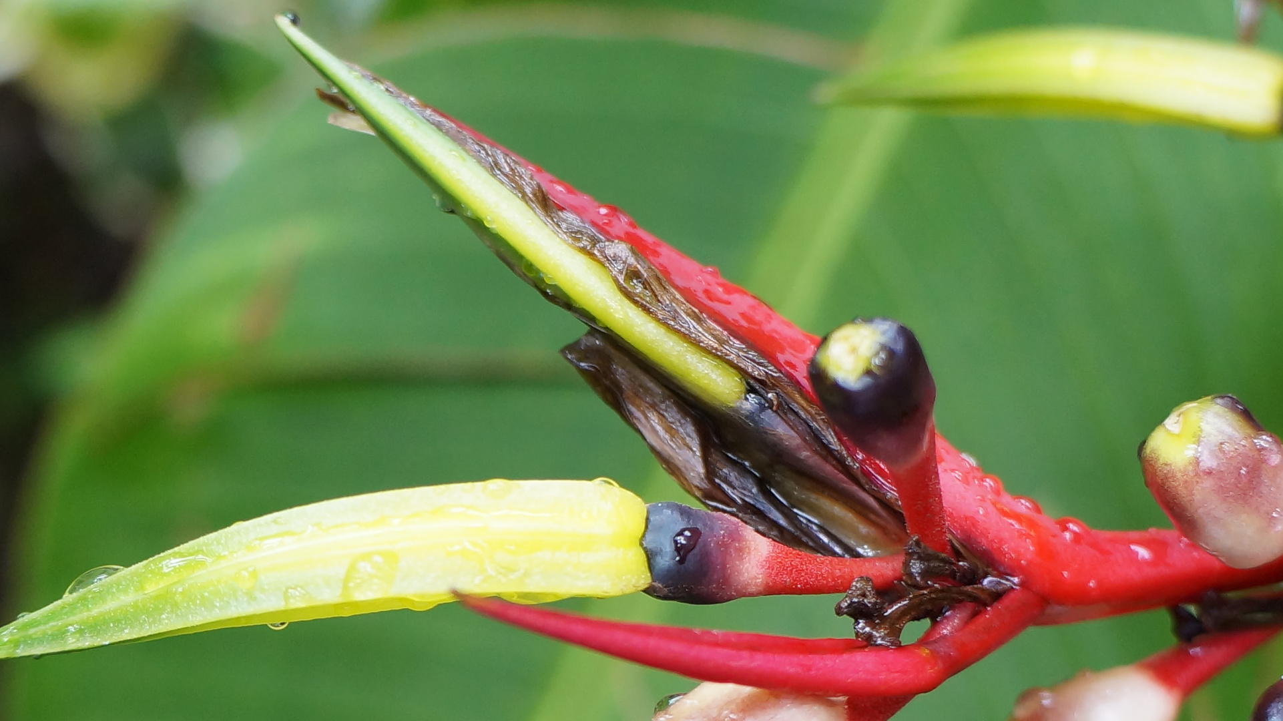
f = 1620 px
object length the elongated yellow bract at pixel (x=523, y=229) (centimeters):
4.0
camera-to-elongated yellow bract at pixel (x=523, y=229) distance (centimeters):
10.8
